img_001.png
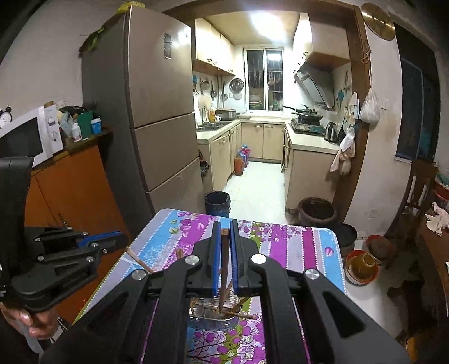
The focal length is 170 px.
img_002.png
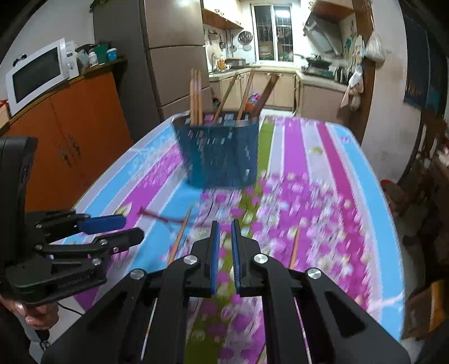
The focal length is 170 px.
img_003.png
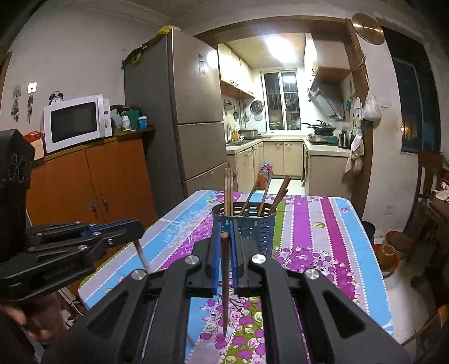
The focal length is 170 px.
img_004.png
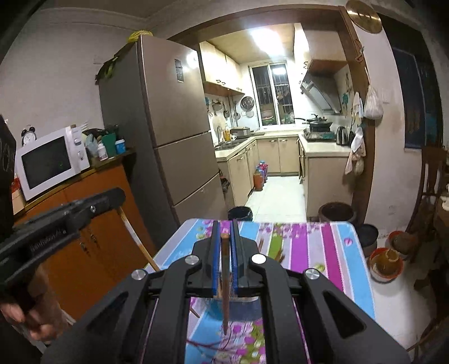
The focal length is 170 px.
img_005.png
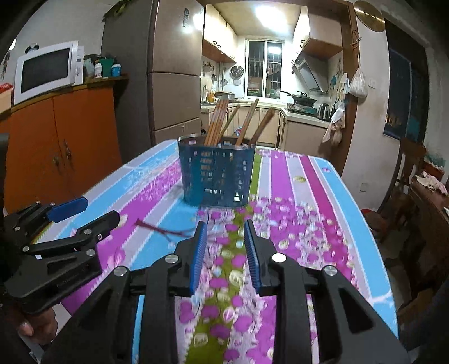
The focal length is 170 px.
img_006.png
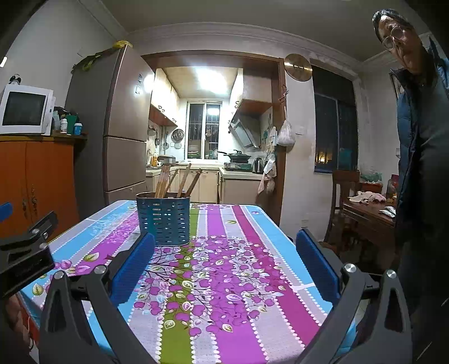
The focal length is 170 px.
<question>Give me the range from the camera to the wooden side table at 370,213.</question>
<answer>0.69 meters</answer>
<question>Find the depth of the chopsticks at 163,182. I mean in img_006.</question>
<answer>0.49 meters</answer>
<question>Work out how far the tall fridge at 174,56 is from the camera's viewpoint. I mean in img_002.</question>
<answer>0.77 meters</answer>
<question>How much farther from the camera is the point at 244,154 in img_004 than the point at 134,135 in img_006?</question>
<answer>1.10 meters</answer>
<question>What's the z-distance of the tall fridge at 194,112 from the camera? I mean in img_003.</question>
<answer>1.06 meters</answer>
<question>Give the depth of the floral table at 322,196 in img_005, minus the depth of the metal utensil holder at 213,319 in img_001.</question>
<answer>0.18 meters</answer>
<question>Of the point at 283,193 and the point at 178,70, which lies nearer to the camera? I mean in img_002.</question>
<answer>the point at 283,193</answer>
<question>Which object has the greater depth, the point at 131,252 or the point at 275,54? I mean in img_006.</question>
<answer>the point at 275,54</answer>
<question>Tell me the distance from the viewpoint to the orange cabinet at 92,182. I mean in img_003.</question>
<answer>0.71 meters</answer>
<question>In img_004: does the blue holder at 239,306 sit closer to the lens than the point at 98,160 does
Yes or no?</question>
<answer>yes</answer>
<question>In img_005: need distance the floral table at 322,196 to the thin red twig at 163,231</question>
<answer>0.41 meters</answer>
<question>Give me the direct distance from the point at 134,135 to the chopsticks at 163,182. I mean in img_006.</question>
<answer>0.96 meters</answer>
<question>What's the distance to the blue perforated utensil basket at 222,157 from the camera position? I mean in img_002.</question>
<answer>0.29 meters</answer>
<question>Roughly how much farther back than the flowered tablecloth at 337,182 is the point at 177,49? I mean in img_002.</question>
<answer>0.43 meters</answer>
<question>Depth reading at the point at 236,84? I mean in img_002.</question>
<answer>1.93 meters</answer>
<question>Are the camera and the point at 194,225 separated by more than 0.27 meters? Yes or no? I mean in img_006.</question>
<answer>yes</answer>
